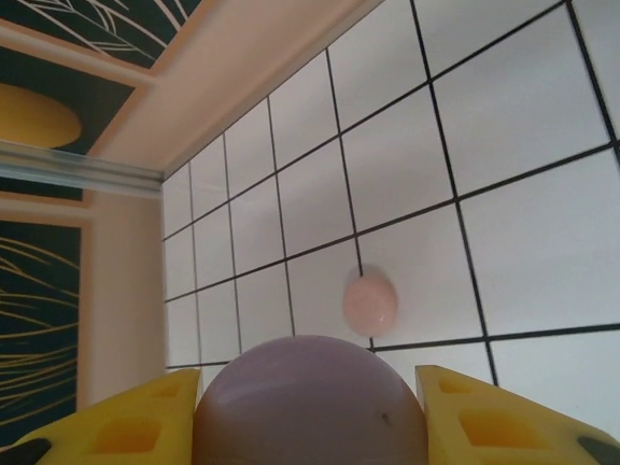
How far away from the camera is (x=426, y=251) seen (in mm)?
328

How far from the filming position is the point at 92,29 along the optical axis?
42.2 cm

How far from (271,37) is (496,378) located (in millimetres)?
393

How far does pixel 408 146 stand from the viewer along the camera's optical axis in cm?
34.9

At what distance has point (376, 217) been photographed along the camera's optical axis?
367 millimetres

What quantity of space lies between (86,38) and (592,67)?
0.449 meters

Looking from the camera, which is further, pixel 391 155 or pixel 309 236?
pixel 309 236

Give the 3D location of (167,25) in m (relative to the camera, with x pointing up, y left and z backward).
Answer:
(0.211, 0.146, -0.429)

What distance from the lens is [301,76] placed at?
45.9cm

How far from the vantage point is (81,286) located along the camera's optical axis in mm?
651

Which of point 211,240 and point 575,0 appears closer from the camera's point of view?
point 575,0

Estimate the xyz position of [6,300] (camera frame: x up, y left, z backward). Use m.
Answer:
(-0.096, 0.427, -0.582)

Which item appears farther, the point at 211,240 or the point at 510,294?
the point at 211,240

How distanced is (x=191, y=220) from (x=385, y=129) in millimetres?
357

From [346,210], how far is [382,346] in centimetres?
12.5

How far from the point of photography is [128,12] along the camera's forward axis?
40.7cm

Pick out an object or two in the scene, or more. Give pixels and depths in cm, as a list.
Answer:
- pink disc (370, 301): 34.2 cm
- case (311, 414): 7.5 cm

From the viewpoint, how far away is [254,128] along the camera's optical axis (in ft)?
1.699
